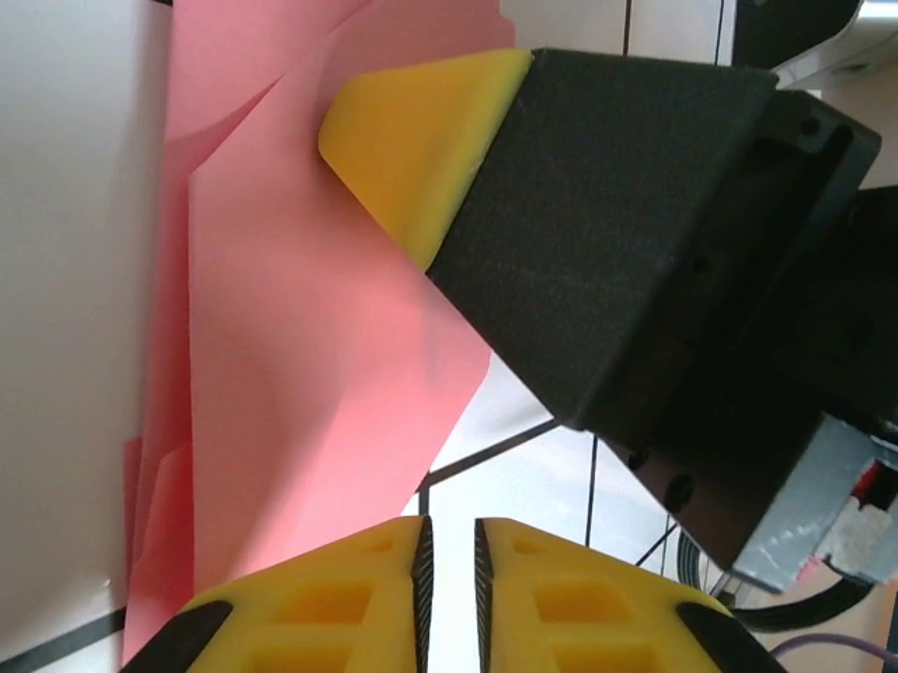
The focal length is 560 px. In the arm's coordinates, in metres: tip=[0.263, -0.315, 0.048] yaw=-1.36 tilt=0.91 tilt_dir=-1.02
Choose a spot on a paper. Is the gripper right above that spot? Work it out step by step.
Paper: at (338, 370)
Going straight down, the gripper lands at: (312, 477)
Gap right in the image ≈ 0.008 m
Gap up in the image ≈ 0.022 m
Image right, in the arm's axes = (cos(yaw), sin(yaw)) = (cos(-1.36), sin(-1.36)) = (0.209, -0.978)
Image up, in the arm's axes = (-sin(yaw), cos(yaw)) = (0.978, 0.209)
Move = gap right · image right + gap up · image up = 0.008 · (0.209, -0.978) + 0.022 · (0.978, 0.209) = (0.023, -0.003) m
Goal = tip + move = (0.263, -0.315) + (0.023, -0.003) = (0.286, -0.318) m
Length of the move = √(0.023² + (-0.003)²) = 0.023 m
Lined up (within 0.02 m)? 0.023 ≥ 0.02, so no
